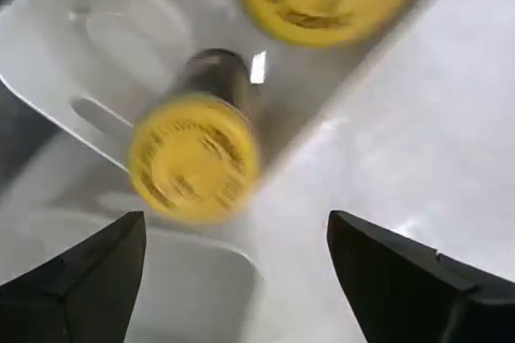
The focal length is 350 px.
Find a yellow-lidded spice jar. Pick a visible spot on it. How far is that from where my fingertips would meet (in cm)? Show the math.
Where the fingertips would meet: at (240, 225), depth ≈ 10.9 cm
Yellow-lidded spice jar: at (195, 157), depth ≈ 12.2 cm
Forward = object depth − fingertip depth = 12.2 − 10.9 = 1.3 cm
Right of the fingertips ≈ -1.5 cm
Down from the fingertips ≈ -2.2 cm
Total distance = √(forward² + right² + down²) = √(1.3² + (-1.5)² + (-2.2)²) = 3.0 cm
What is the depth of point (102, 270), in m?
0.072
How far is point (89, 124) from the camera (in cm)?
17.0
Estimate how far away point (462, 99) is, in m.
0.209
